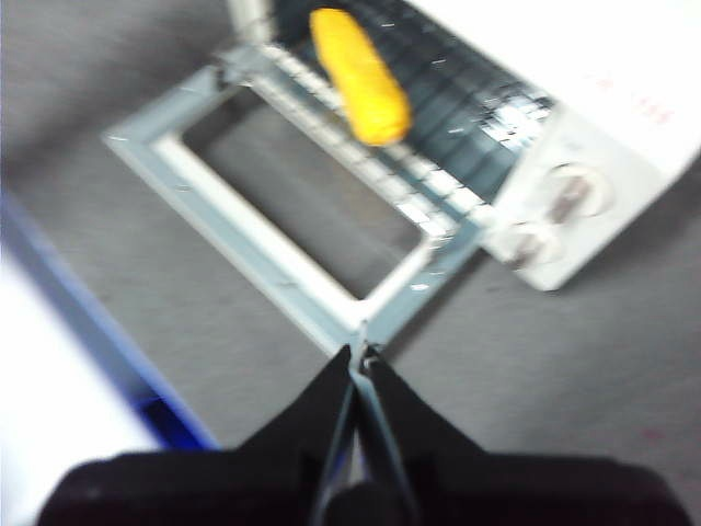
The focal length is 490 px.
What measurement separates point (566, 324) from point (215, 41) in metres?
0.442

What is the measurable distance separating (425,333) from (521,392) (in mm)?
88

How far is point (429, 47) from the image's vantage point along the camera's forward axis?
47.7 centimetres

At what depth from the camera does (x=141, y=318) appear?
15.86 inches

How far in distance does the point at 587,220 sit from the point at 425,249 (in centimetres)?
12.7

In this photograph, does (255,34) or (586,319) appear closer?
(586,319)

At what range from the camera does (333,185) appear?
46.0cm

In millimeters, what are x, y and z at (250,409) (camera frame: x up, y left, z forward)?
(-114, 84, 381)

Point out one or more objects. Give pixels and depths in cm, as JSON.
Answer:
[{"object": "knobs", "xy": [570, 192], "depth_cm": 28.5}, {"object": "door", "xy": [275, 264], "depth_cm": 38.4}]

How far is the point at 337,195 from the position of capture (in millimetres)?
456

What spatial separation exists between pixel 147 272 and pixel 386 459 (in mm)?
380

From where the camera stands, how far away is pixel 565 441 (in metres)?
0.381

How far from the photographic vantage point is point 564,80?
258mm

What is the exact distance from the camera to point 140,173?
1.488ft

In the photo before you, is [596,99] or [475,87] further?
[475,87]

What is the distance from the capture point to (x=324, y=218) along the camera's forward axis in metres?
0.446

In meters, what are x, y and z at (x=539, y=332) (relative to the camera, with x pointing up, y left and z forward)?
(-0.059, -0.150, 0.413)

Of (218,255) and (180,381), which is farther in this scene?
(218,255)
